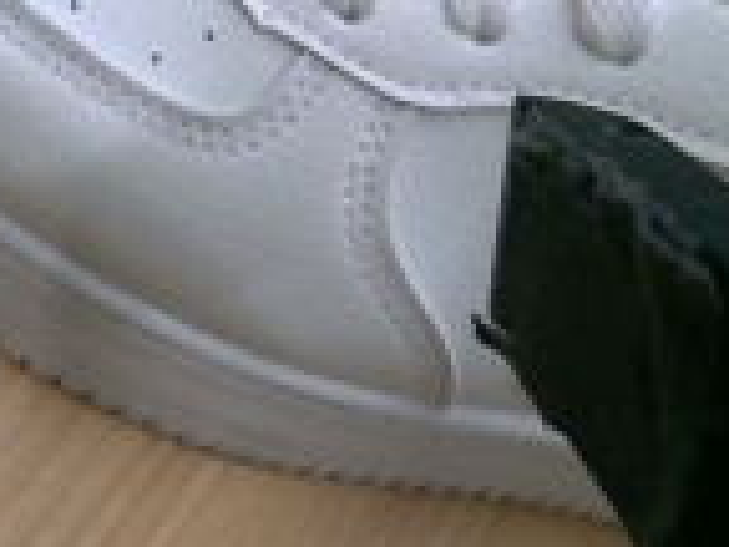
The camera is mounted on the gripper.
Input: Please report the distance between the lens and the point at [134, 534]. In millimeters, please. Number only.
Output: 168
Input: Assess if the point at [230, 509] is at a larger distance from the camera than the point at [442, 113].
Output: Yes
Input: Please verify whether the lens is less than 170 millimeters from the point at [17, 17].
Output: Yes
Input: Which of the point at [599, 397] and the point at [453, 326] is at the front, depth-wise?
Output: point at [599, 397]
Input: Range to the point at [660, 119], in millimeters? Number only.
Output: 146
